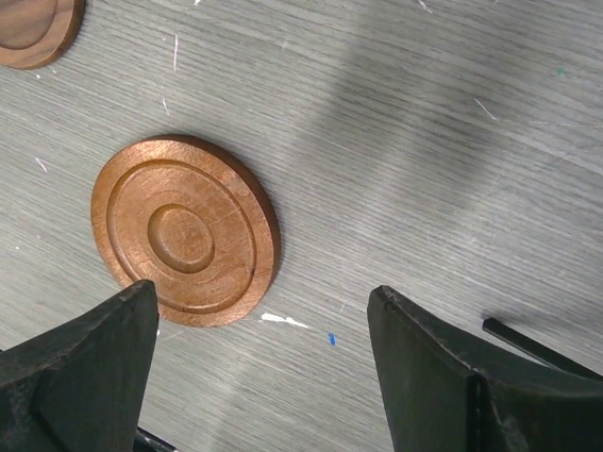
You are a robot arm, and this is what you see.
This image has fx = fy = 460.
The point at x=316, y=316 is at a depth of 250 millimeters.
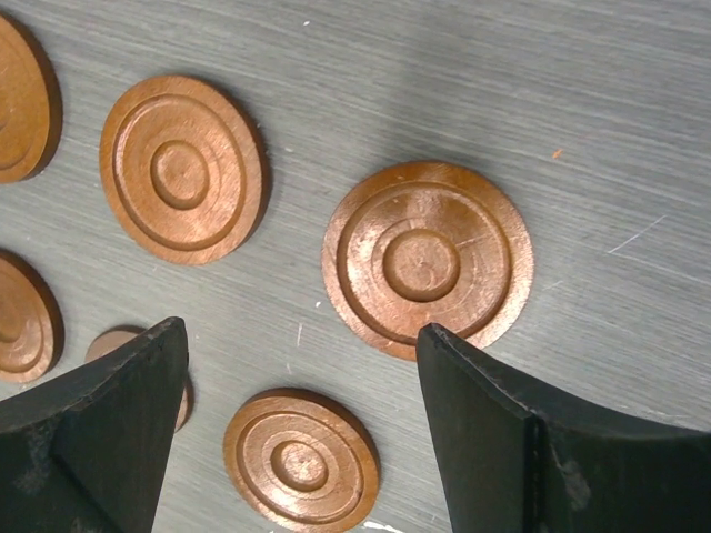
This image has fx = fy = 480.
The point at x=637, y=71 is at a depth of 221 millimeters.
